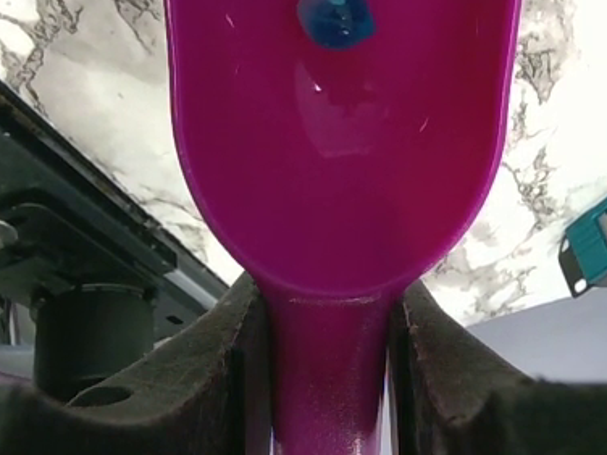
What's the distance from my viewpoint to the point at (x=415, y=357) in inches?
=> 3.4 inches
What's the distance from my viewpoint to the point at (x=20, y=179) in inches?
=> 11.7 inches
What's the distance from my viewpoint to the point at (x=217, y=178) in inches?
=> 4.6 inches
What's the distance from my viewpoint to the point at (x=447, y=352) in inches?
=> 3.4 inches
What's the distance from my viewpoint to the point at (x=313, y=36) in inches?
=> 4.6 inches
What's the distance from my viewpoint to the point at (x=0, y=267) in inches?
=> 13.7 inches
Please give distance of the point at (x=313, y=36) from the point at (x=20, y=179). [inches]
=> 8.8 inches
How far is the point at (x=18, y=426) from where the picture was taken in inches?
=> 1.6 inches
